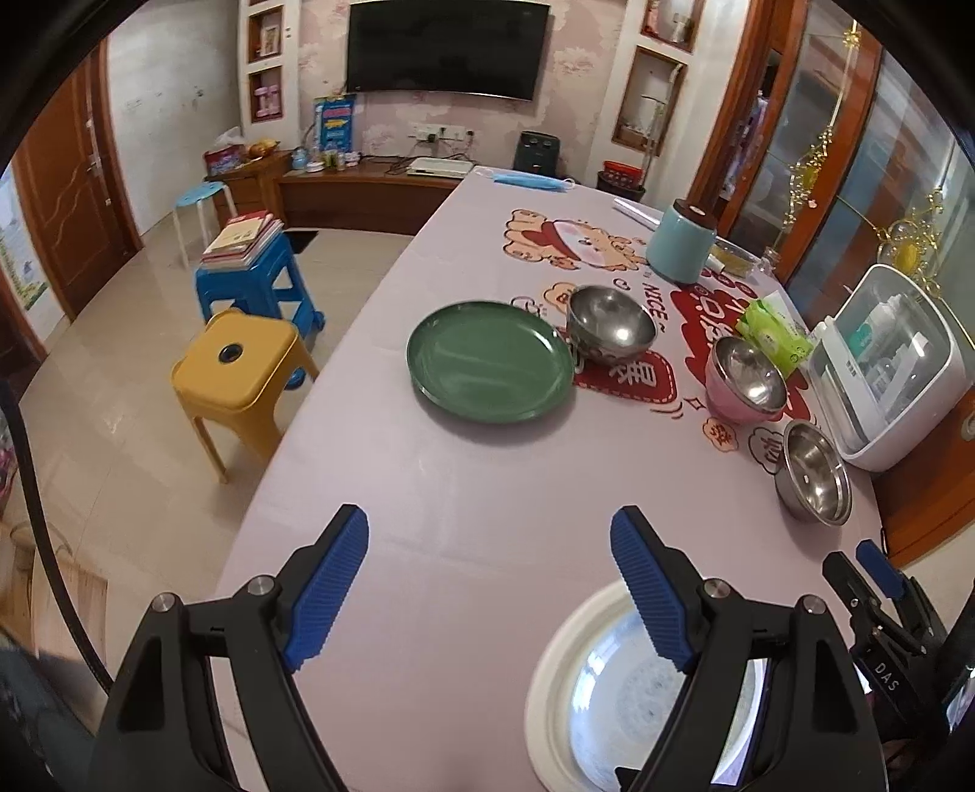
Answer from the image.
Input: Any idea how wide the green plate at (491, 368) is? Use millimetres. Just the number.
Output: 179
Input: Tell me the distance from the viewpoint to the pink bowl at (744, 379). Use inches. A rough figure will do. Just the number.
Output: 16
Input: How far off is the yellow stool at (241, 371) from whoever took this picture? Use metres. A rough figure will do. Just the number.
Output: 0.72
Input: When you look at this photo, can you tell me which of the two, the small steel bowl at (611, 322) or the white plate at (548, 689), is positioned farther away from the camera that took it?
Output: small steel bowl
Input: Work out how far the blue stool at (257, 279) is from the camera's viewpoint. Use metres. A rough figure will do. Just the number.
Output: 0.93
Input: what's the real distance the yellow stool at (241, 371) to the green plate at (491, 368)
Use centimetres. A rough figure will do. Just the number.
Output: 65
